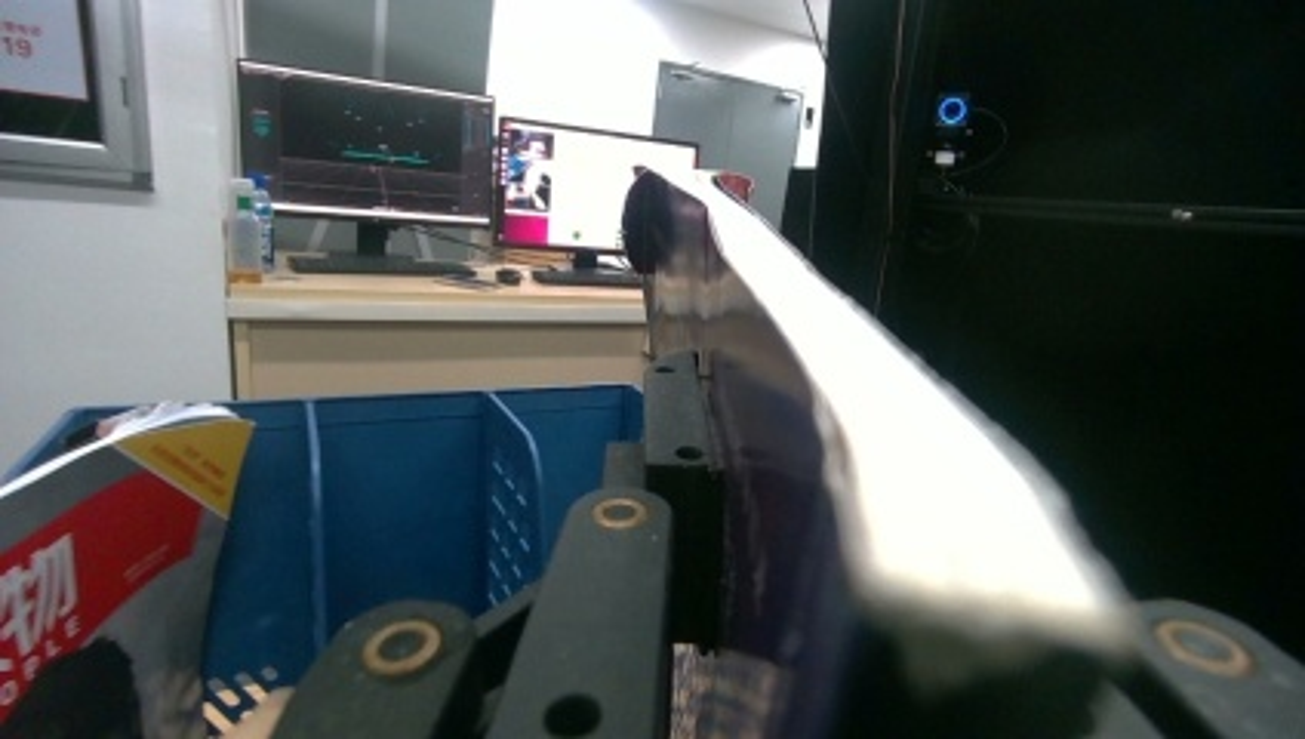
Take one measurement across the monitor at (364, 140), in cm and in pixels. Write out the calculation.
Real span ≈ 35.5 cm
Edge pixels: (352, 221), (374, 81)
Span in the image = sqrt((374 - 352)^2 + (221 - 81)^2) = 142 px
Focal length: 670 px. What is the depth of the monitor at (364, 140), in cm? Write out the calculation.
Depth = focal length * real span / span in the image = 670 * 35.5 / 142 = 167.5 cm
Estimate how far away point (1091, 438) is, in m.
1.35
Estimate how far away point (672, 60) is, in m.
4.88
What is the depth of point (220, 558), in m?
0.30
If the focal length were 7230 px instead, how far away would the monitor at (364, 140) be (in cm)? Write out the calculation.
Depth = focal length * real span / span in the image = 7230 * 35.5 / 142 = 1807.5 cm
